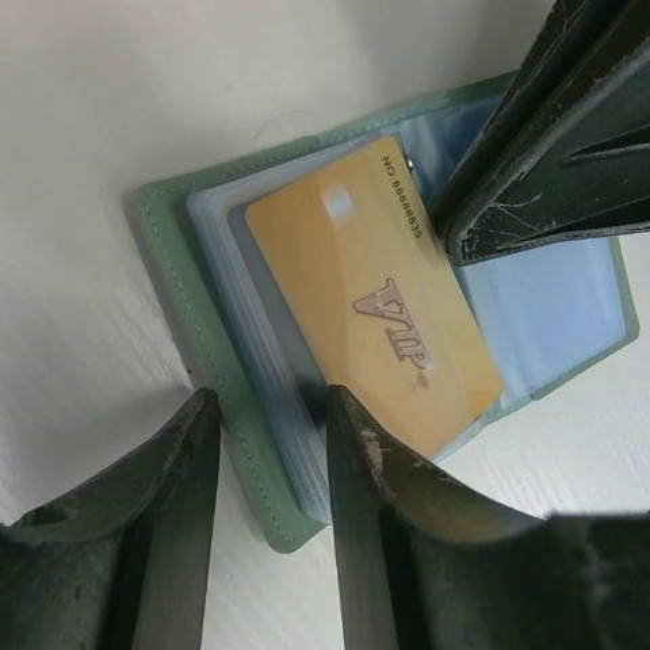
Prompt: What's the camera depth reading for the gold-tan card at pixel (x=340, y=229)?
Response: The depth is 15.4 centimeters.

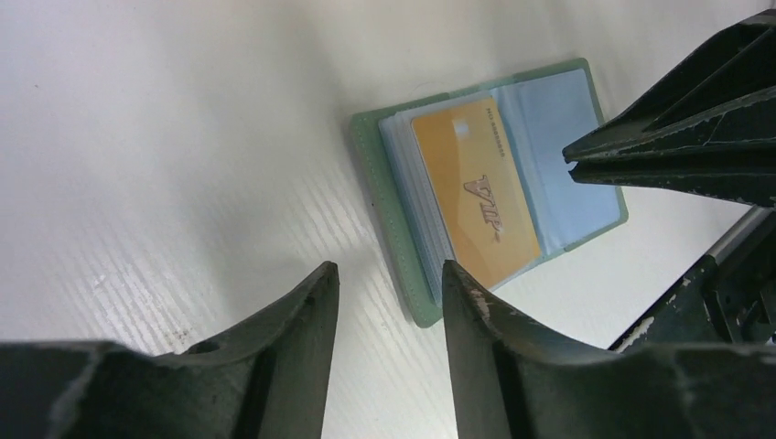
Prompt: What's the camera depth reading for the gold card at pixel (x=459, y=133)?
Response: The depth is 18.4 centimeters.

